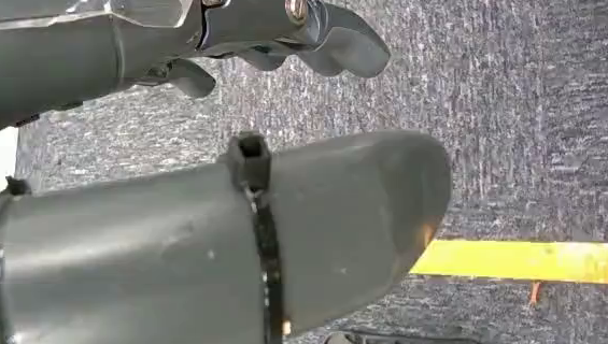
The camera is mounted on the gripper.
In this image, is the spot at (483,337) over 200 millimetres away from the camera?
yep
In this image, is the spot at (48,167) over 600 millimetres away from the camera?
yep
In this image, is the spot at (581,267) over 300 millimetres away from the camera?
yep
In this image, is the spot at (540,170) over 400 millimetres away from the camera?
yep
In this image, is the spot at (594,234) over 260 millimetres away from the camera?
yep
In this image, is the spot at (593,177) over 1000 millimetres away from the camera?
nope
